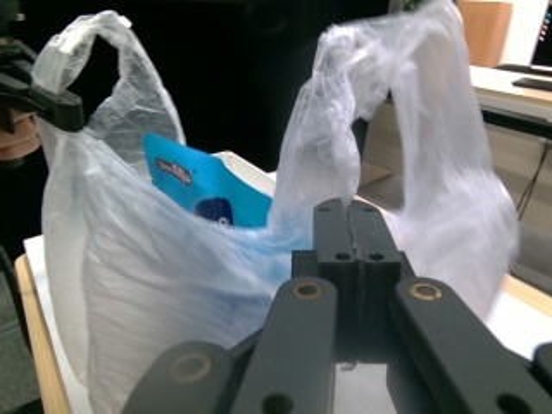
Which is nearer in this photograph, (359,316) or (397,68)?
(359,316)

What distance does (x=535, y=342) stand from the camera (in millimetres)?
416

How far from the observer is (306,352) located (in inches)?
2.24

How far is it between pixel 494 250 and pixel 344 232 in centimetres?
9.0

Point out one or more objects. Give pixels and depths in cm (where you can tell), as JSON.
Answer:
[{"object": "bag", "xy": [159, 276], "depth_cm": 17.1}, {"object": "blue packet", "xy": [195, 185]}]

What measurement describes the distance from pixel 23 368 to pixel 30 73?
1.265 meters

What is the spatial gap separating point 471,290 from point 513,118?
45.63 inches

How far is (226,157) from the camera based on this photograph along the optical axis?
727mm

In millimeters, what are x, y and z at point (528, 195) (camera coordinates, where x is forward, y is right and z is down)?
(1380, 990, -45)

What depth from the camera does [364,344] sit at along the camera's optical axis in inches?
3.28

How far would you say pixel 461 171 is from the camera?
0.161 metres

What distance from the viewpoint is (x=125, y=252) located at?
0.580ft

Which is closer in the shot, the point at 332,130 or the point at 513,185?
the point at 332,130

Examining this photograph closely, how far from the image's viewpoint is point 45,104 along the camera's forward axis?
292mm

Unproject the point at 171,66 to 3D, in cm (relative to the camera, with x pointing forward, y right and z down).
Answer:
(132.7, -35.7, -48.6)

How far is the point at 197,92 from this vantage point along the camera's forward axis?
4.645ft

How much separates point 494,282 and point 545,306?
45.3 centimetres

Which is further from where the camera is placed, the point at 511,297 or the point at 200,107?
the point at 200,107
